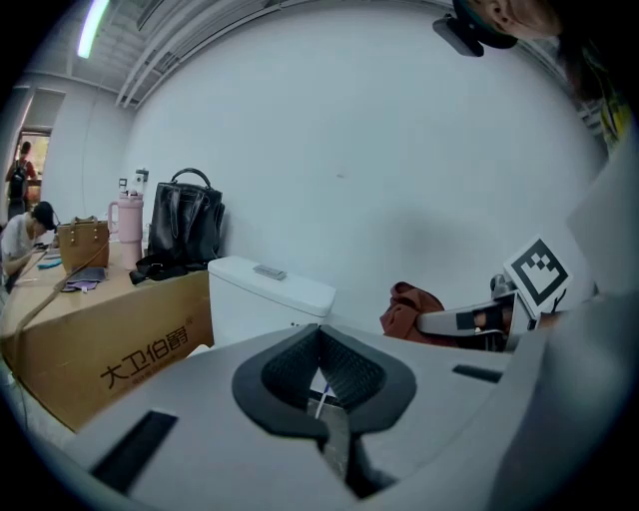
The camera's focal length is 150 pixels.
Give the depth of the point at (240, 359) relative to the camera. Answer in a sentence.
The depth is 0.060 m.
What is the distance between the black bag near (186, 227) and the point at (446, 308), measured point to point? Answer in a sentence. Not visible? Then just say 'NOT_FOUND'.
My estimate is 0.942 m.
